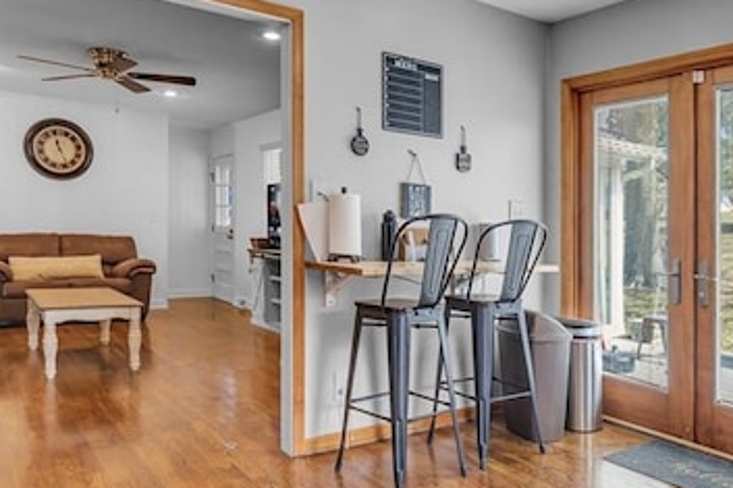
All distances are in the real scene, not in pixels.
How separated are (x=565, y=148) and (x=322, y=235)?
182 centimetres

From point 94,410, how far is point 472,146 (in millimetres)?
2789

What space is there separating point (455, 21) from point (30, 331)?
4.70 m

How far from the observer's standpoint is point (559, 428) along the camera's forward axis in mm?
3504

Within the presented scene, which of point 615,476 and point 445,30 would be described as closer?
point 615,476

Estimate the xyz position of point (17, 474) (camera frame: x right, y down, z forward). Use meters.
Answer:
(-1.57, 1.04, 2.97)

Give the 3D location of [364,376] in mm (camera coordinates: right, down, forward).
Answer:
(-6, 706, 3433)

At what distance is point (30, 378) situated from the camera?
4.80 metres

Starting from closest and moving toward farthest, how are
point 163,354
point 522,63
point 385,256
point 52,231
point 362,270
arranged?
point 362,270, point 385,256, point 522,63, point 163,354, point 52,231

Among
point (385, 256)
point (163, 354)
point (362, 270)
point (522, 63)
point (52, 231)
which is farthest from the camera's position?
point (52, 231)

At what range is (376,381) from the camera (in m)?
3.47

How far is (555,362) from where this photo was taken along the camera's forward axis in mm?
3480

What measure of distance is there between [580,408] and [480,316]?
999mm

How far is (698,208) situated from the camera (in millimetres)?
3427

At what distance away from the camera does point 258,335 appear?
262 inches

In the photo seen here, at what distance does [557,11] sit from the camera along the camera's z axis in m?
3.99

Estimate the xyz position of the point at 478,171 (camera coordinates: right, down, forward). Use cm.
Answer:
(68, -43, 391)

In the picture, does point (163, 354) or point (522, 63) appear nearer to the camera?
point (522, 63)

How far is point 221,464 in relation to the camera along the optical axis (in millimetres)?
3102

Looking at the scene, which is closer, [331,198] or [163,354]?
[331,198]

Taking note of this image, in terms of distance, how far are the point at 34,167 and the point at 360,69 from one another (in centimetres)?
601

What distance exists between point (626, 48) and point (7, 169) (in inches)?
276

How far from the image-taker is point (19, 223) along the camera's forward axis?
792cm
